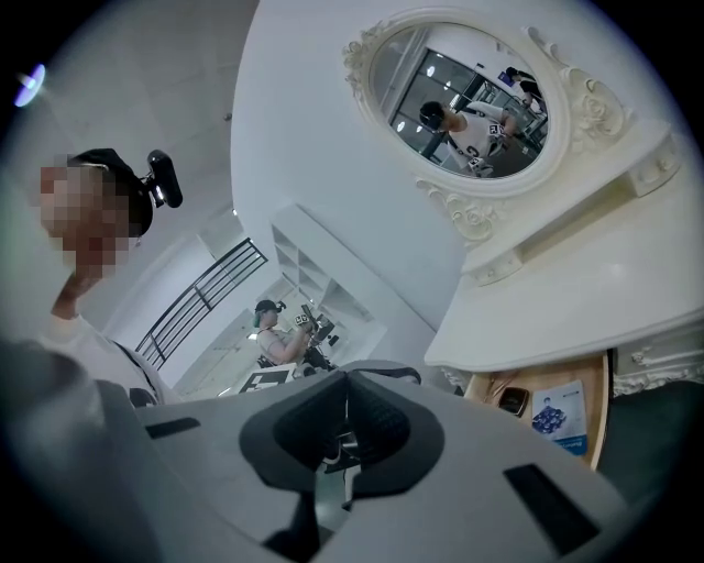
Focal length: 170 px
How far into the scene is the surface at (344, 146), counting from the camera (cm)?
Its depth is about 60.5 cm.

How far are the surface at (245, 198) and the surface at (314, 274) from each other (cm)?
My estimate is 160.1 cm.

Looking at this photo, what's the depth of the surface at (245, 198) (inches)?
The depth is 72.0 in.

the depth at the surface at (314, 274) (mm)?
It's roughly 1313 mm from the lens.

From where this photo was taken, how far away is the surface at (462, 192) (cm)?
About 43.3 cm from the camera.

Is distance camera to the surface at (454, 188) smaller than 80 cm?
yes

